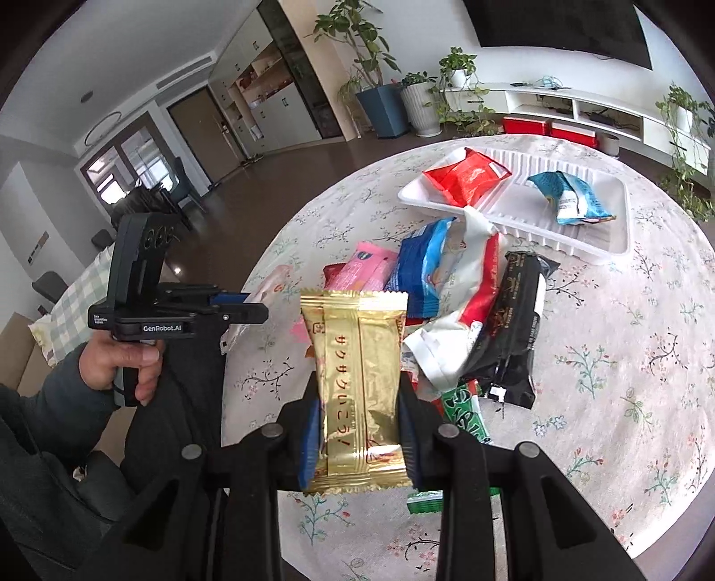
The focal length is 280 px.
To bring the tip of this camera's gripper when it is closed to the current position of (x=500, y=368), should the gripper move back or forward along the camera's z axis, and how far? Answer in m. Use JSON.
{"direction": "forward", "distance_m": 0.022}

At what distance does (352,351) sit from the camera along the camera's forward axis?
0.374ft

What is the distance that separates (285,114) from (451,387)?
416.3cm

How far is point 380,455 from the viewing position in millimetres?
97

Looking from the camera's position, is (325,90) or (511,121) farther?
(325,90)

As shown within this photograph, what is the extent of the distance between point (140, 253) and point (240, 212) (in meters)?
2.75

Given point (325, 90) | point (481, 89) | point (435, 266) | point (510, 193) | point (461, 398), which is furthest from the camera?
point (325, 90)

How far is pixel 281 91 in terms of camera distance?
8.807ft

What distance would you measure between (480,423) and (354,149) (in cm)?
284.3

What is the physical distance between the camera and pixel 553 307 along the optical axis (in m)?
0.18

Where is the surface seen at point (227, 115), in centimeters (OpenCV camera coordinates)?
(-258.3, -385.7, 393.0)

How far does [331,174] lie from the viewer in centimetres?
212.9

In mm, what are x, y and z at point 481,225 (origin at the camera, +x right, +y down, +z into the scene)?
(111, -77, 223)

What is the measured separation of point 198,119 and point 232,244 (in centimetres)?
410.0

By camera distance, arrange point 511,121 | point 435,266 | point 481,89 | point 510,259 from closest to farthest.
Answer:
1. point 510,259
2. point 435,266
3. point 481,89
4. point 511,121

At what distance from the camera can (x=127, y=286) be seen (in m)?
0.17

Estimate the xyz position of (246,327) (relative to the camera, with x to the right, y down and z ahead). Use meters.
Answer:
(-0.130, 0.020, 0.301)

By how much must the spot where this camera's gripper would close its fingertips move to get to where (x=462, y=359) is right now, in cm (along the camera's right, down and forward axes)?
(6.6, -0.4, 3.8)

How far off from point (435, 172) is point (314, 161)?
2.79 m

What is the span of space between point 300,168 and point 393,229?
2.82 meters

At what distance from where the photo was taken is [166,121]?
10.379 ft

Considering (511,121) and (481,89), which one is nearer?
(481,89)

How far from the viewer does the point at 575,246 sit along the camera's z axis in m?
0.18

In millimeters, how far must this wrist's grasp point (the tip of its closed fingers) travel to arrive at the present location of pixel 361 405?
24

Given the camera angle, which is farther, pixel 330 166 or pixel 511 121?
pixel 330 166

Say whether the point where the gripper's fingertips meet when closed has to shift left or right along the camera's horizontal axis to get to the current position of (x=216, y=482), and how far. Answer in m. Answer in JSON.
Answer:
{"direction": "left", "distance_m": 0.044}

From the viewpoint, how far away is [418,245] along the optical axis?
23.7 centimetres
